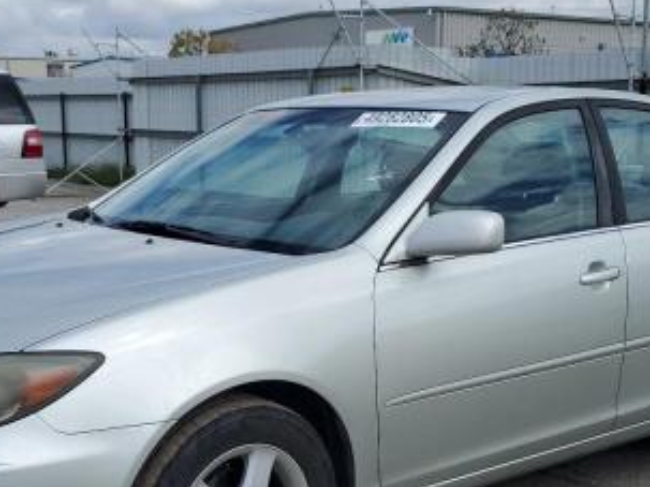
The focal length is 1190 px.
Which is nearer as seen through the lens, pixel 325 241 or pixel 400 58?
pixel 325 241

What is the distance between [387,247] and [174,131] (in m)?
15.9

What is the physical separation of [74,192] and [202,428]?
17.5m

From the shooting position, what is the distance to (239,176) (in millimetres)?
4321

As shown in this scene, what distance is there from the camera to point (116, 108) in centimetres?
2147

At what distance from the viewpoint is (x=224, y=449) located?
3098 mm

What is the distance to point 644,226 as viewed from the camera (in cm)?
445

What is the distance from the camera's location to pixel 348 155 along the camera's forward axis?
4.13m

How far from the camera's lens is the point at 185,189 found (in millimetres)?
4408

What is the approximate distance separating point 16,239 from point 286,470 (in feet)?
4.66

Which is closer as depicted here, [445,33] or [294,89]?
[294,89]

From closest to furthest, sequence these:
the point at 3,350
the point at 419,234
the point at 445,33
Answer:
the point at 3,350 → the point at 419,234 → the point at 445,33

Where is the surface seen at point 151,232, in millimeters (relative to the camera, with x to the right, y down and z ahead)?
(-595, -36, 4060)

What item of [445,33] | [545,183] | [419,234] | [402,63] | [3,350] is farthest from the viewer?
[445,33]

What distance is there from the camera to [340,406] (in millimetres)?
3385

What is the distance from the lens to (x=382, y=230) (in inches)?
144

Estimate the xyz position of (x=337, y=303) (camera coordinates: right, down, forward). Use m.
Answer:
(0.04, 0.17, 3.42)

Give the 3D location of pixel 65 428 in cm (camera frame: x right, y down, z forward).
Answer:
(-64, 45, 286)

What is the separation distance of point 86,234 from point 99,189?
1619 centimetres

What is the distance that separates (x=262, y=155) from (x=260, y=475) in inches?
60.0

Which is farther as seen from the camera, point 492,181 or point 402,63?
point 402,63

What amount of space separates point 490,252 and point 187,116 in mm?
15536

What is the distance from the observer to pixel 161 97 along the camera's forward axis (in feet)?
63.8
